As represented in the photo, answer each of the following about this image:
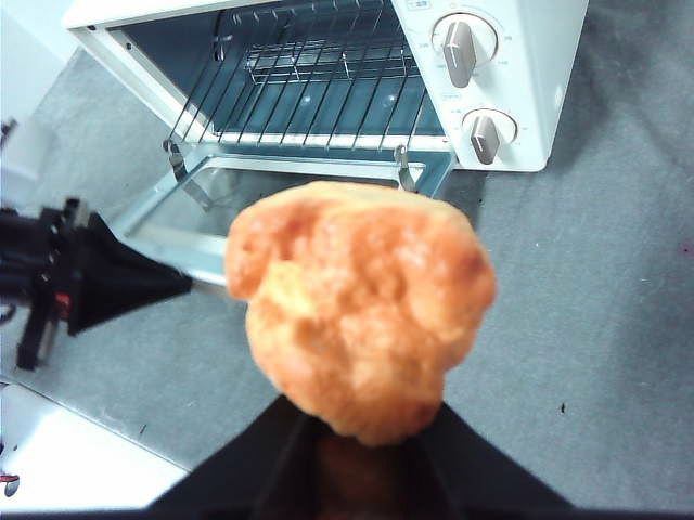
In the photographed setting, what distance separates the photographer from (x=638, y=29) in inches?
16.02

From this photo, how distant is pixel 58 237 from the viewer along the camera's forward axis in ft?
1.09

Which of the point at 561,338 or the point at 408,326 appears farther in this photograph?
the point at 561,338

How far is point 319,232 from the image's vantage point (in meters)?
0.09

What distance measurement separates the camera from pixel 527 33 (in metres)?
0.26

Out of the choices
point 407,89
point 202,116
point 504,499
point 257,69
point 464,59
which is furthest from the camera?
point 257,69

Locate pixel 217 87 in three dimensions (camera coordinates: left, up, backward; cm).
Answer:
(14.4, 17.9, -51.1)

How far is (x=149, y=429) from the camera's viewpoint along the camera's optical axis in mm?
435

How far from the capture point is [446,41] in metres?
0.26

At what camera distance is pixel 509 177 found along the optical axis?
397mm

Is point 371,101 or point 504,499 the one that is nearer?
point 504,499

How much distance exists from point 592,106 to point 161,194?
15.77 inches

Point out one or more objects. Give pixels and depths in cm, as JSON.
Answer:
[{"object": "oven", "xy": [325, 76], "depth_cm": 51.2}]

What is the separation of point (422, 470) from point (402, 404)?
0.01 metres

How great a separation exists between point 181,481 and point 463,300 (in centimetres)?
5.2

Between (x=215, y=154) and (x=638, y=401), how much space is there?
1.385 ft

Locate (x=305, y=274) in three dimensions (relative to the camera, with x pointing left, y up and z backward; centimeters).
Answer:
(0.9, -0.3, -8.4)

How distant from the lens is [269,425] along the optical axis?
0.289 feet
